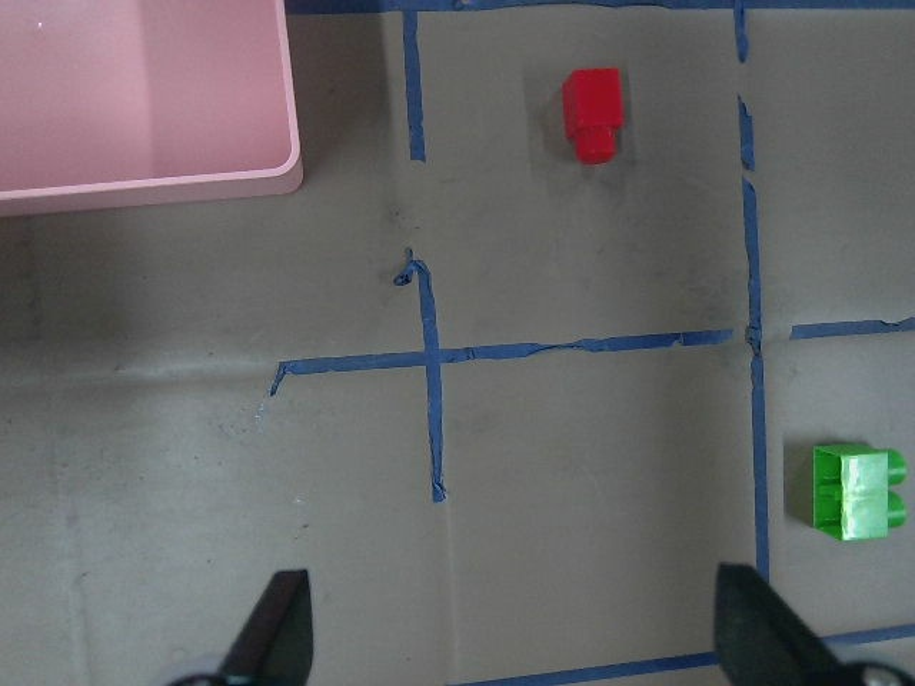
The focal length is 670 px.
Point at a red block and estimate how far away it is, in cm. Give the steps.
Position in the image: (592, 116)
Opposite edges: (590, 69), (597, 163)
Apparent size = sqrt((597 - 590)^2 + (163 - 69)^2) = 94 px
Physical size ≈ 6.0 cm
Depth = focal length * physical size / apparent size = 670 * 6.0 / 94 = 42.8 cm
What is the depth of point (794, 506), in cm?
49.9
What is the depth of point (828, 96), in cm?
48.6
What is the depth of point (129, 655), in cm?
44.7
